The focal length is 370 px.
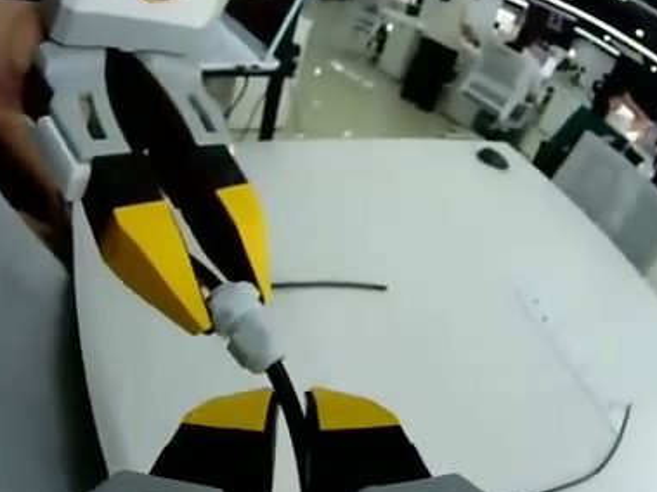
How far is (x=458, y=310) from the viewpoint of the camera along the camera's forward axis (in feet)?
1.550

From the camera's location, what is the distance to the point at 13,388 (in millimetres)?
193

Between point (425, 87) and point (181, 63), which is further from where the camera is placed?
point (425, 87)

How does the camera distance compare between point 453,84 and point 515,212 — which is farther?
point 453,84

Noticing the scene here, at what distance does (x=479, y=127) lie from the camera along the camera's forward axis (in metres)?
3.083

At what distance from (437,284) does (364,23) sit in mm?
4730

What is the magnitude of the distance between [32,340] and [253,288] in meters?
0.268

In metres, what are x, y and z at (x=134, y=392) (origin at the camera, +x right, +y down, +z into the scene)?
(-0.165, 0.134, 0.273)

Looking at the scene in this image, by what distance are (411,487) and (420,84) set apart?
12.655 ft

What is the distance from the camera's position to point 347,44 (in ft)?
14.274

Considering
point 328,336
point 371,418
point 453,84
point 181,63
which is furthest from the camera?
point 453,84

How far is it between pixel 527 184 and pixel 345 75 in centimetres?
326.9

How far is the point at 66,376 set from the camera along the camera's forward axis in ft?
0.862

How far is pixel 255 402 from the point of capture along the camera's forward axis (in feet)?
0.306

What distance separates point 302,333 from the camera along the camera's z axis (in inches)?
14.99

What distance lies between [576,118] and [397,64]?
90.68 inches

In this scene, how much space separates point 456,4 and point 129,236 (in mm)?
3776

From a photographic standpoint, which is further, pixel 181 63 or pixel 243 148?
pixel 243 148

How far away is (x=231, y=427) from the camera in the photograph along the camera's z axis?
7.9 cm

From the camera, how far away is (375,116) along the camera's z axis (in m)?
2.996

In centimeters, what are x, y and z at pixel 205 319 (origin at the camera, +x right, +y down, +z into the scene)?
(-3.9, 2.5, 11.3)

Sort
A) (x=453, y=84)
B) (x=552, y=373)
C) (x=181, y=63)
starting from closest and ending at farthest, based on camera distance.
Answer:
1. (x=181, y=63)
2. (x=552, y=373)
3. (x=453, y=84)

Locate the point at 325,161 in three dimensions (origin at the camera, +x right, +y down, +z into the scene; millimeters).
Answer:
(-5, -150, 645)
